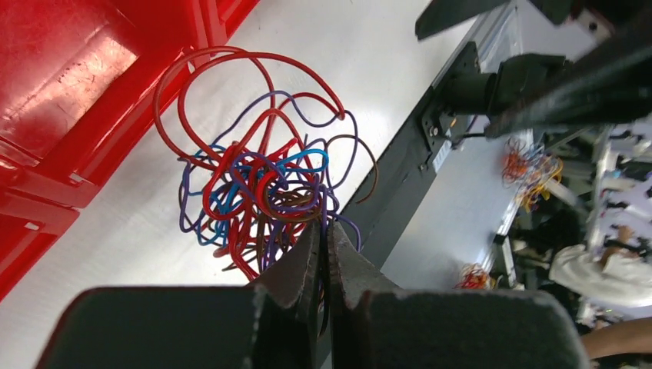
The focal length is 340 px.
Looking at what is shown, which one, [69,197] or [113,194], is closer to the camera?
[69,197]

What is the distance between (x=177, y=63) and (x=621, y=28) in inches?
8.64

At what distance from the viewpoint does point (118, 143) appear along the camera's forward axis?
183 mm

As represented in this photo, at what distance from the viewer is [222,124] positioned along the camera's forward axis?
0.267 m

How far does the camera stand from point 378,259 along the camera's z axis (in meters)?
0.465

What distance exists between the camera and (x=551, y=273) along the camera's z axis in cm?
235.3

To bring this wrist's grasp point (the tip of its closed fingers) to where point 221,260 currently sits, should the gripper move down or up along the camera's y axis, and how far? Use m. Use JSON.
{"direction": "down", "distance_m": 0.045}

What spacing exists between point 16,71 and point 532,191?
103.7 cm

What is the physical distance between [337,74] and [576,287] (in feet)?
8.546

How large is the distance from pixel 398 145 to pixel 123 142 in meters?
0.337

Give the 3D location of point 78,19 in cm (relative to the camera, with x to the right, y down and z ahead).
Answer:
(-14.6, -9.7, 19.0)

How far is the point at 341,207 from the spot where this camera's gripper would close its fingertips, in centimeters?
24.0

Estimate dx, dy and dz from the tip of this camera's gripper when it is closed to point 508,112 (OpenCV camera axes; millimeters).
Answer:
(94, -57, 23)

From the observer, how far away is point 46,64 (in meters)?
0.184

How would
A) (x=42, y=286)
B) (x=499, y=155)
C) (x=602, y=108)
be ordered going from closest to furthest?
(x=602, y=108) → (x=42, y=286) → (x=499, y=155)

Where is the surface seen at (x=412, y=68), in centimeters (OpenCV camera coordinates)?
(10.7, -15.7, 43.8)

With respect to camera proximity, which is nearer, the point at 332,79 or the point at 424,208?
the point at 332,79

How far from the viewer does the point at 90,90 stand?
20.0 centimetres

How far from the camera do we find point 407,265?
0.531 meters

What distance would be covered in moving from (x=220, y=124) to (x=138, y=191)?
7.8 centimetres

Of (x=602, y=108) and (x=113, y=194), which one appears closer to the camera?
(x=602, y=108)

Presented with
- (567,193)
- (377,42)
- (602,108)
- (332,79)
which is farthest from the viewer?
(567,193)

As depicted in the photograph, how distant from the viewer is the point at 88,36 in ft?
0.638

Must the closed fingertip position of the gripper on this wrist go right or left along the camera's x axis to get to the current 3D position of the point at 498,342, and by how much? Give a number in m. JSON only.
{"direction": "right", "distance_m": 0.017}

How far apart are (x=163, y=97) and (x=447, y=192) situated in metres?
0.494

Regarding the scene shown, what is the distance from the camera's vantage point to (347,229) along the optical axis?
1.328ft

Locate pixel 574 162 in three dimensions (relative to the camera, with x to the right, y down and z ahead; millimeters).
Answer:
(1801, -183, 2438)
